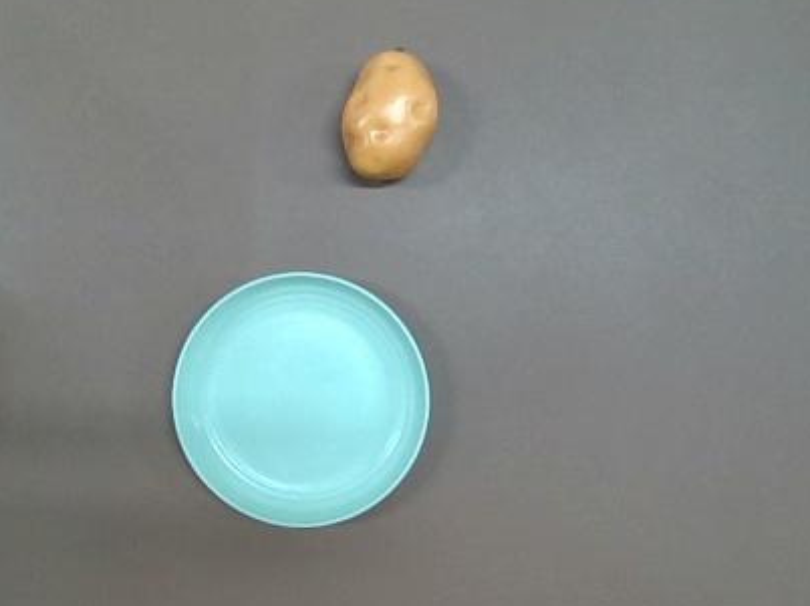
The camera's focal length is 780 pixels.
[request] With only a small cloth at hand, which would be easier to cover completely, the potato at 389,113 or the green plate at 303,401?
[reply] the potato
[request] Would recording the width of the potato at 389,113 in place of the width of the green plate at 303,401 overestimate or underestimate the true width of the green plate at 303,401?
[reply] underestimate
